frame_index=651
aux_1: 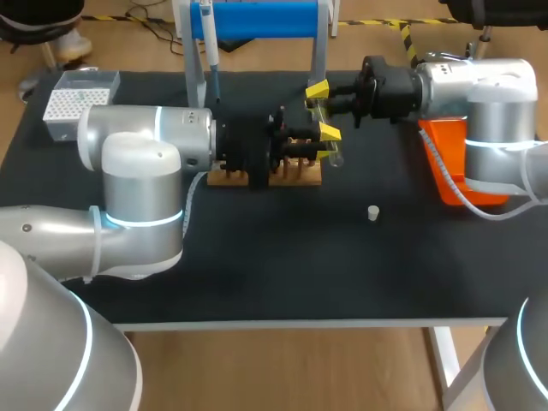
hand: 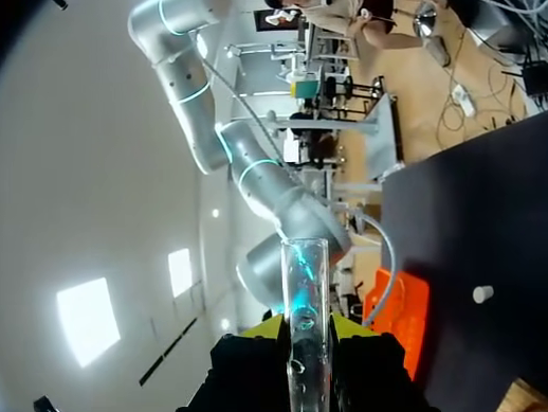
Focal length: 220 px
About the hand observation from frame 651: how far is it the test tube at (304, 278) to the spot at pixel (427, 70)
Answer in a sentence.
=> The Euclidean distance from the test tube at (304, 278) to the spot at pixel (427, 70) measures 1.89 metres.
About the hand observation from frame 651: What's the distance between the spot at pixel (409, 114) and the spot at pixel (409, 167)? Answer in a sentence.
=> The segment joining the spot at pixel (409, 114) and the spot at pixel (409, 167) has a length of 1.59 metres.
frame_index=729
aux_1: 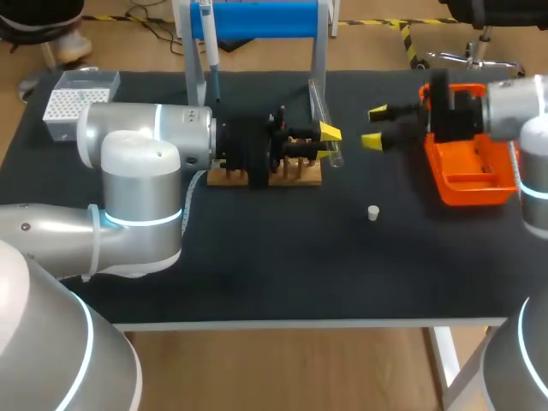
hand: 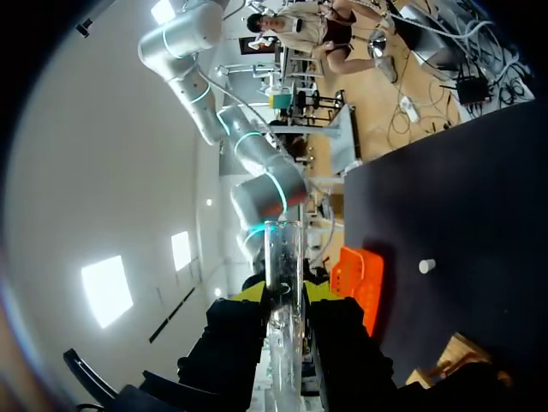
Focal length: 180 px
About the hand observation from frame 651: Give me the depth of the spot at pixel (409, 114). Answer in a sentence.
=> The spot at pixel (409, 114) has a depth from the camera of 1.56 metres.
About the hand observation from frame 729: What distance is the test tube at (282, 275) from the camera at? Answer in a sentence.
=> The distance from the camera to the test tube at (282, 275) is 0.10 metres.
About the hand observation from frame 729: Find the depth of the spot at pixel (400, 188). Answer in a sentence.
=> The z-distance from the camera to the spot at pixel (400, 188) is 0.32 metres.
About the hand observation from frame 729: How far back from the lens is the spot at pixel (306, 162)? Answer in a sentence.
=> The camera's distance to the spot at pixel (306, 162) comes out to 4.52 metres.
